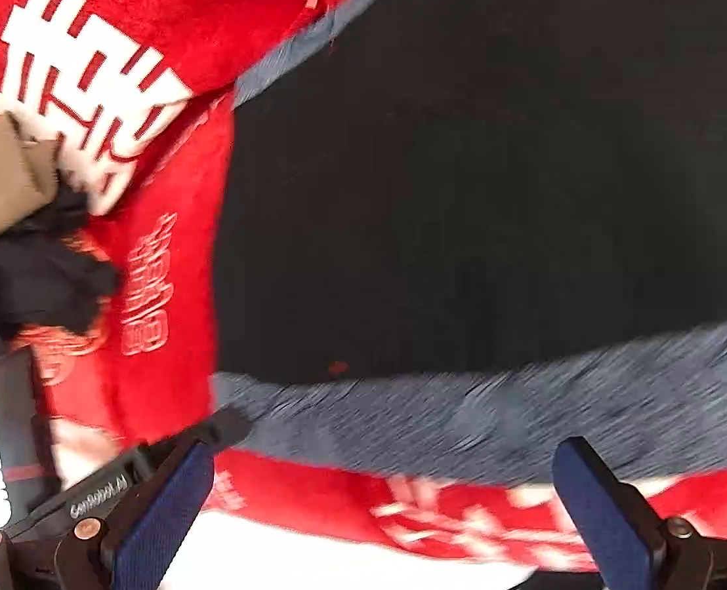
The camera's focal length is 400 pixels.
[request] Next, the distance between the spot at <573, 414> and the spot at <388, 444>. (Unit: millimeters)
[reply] 90 mm
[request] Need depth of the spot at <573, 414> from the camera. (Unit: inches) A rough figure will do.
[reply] 5 in
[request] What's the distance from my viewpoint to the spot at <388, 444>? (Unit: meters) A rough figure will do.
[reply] 0.18 m
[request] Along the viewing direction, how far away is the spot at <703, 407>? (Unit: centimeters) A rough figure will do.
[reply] 9 cm
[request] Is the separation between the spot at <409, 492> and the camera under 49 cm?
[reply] Yes
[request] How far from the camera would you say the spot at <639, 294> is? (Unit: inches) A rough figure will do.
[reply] 4 in
